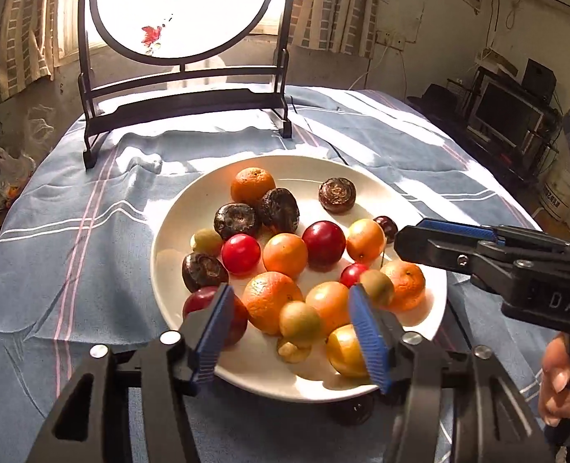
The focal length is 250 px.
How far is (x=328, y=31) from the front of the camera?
29.62 inches

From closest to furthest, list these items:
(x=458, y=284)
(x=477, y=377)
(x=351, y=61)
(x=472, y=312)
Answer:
(x=477, y=377) < (x=472, y=312) < (x=458, y=284) < (x=351, y=61)

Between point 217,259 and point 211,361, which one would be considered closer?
point 211,361

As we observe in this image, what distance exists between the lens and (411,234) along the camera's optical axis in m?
0.117

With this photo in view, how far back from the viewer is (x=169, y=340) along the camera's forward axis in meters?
0.074

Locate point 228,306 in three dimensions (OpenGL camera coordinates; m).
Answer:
(-0.026, -0.034, -0.110)

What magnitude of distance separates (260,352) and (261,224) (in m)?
0.113

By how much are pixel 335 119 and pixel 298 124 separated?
98mm

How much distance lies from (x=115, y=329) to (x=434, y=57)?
1691mm

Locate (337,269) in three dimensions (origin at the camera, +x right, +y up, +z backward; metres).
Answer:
(0.046, -0.034, -0.220)

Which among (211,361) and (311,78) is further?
(311,78)

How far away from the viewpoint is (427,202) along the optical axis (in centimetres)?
32.6

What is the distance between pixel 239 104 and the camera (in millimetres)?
408

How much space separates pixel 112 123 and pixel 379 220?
0.435 metres

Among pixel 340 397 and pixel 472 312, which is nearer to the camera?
pixel 340 397

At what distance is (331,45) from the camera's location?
31.82 inches

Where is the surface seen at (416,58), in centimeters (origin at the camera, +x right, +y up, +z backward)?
(72.4, 95.6, -102.0)

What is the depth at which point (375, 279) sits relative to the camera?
6.29 inches

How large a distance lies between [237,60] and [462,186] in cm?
98.6

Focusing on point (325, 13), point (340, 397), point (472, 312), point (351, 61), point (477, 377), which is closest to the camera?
point (477, 377)

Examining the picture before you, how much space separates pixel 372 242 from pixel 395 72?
131.8 cm

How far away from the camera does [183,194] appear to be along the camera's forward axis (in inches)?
8.90

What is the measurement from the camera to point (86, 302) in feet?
0.544
